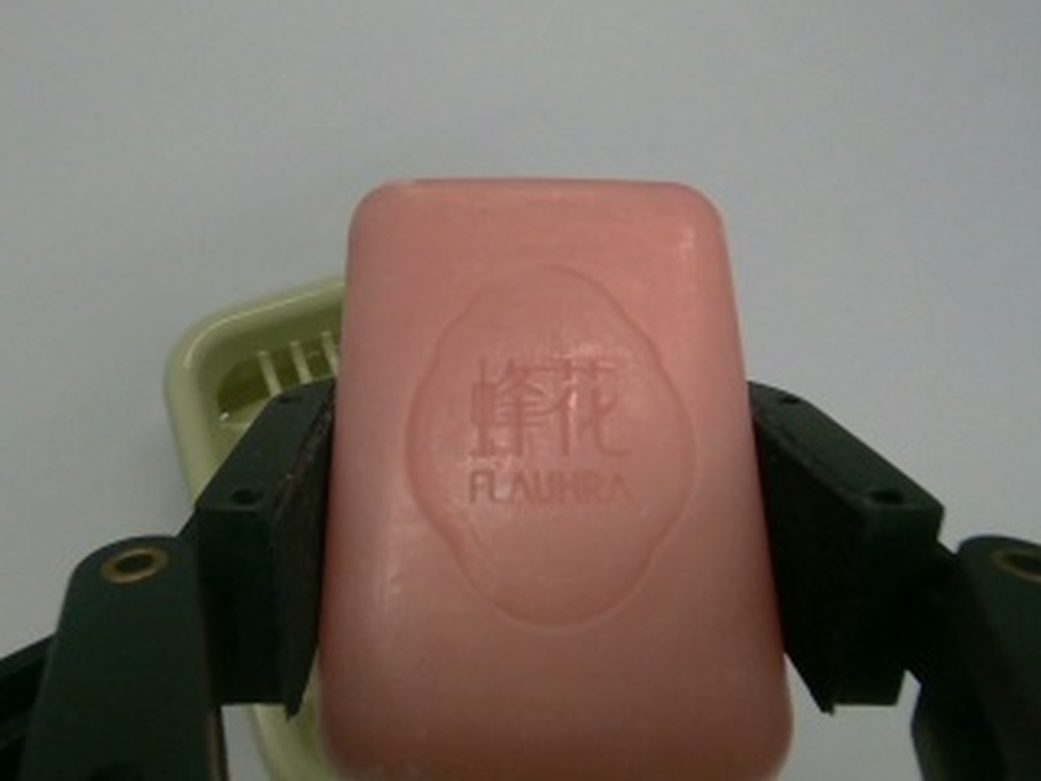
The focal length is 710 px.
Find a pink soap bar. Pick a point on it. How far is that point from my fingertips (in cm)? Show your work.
Where the fingertips would meet: pixel (515, 437), depth ~ 11.4 cm
Pink soap bar: pixel (554, 636), depth ~ 6.7 cm
Forward = object depth - fingertip depth = 6.7 - 11.4 = -4.7 cm
Right of the fingertips ~ 0.0 cm
Down from the fingertips ~ 1.6 cm
Straight-line distance = sqrt(forward**2 + right**2 + down**2) = sqrt((-4.7)**2 + 0.0**2 + 1.6**2) = 5.0 cm
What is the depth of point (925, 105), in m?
0.28
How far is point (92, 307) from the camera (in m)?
0.22
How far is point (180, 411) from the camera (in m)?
0.17
